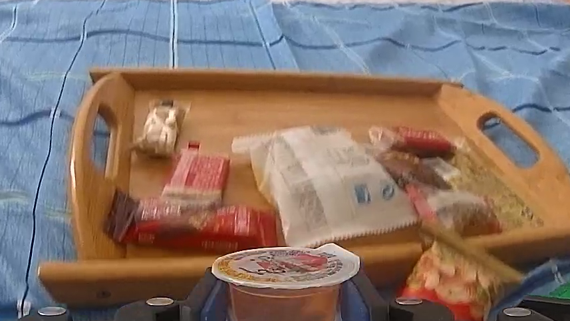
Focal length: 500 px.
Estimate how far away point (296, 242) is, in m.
0.267
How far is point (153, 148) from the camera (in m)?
0.331
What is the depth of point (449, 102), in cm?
47.9
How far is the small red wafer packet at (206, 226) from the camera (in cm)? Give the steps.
Real size ≈ 9.4 cm
Opposite edges: (107, 215), (276, 235)
Size in pixels = √((276 − 107)² + (235 − 215)²) = 170 px
Depth = focal length × real size ÷ size in pixels = 500 × 9.4 ÷ 170 = 27.6 cm
